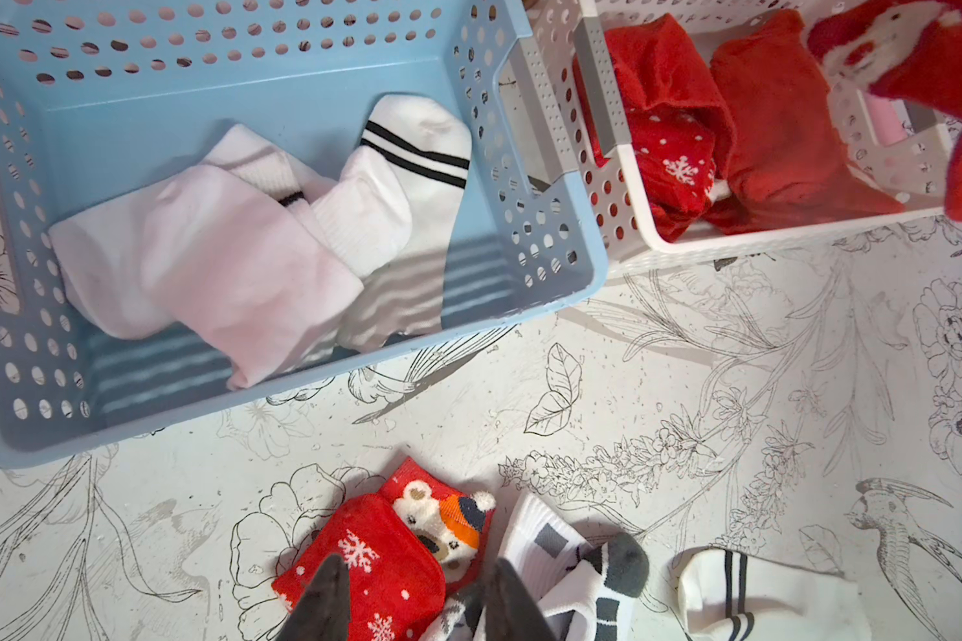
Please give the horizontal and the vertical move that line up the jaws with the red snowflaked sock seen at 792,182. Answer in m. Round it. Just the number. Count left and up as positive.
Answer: (-0.28, +0.04)
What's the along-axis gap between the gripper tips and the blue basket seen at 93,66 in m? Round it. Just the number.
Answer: 0.23
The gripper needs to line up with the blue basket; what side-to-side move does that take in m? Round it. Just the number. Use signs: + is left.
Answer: +0.19
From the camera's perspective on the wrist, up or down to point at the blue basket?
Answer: up
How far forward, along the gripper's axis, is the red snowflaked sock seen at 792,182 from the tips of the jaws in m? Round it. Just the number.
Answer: 0.28
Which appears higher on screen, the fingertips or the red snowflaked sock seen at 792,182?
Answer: the red snowflaked sock seen at 792,182
